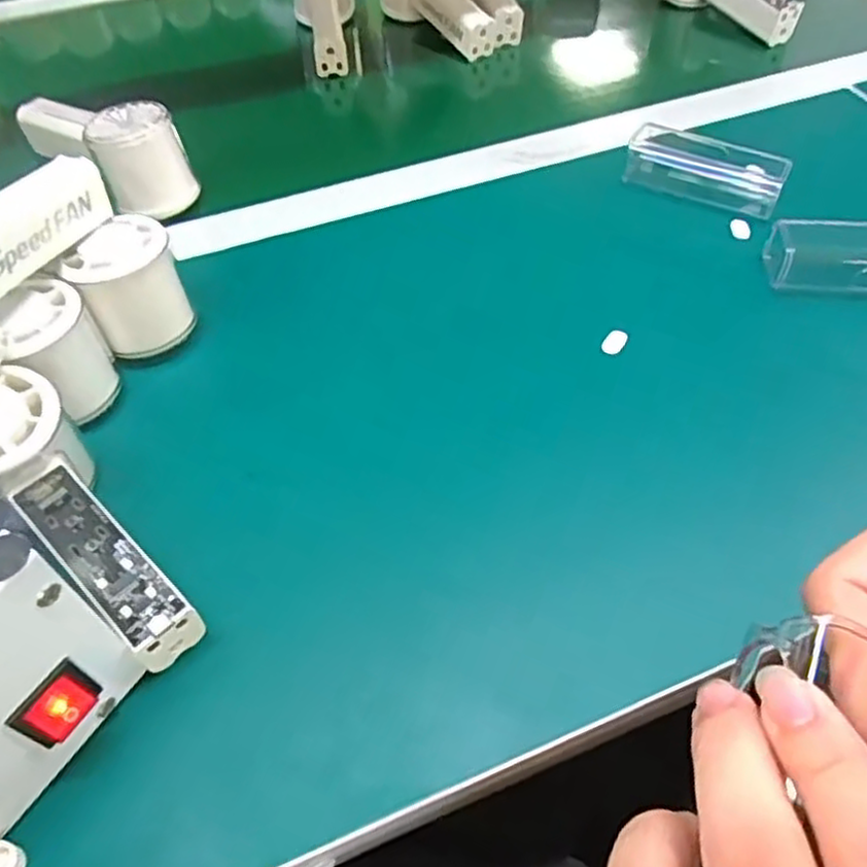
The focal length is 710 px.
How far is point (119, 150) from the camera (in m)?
0.465
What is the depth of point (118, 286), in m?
0.361
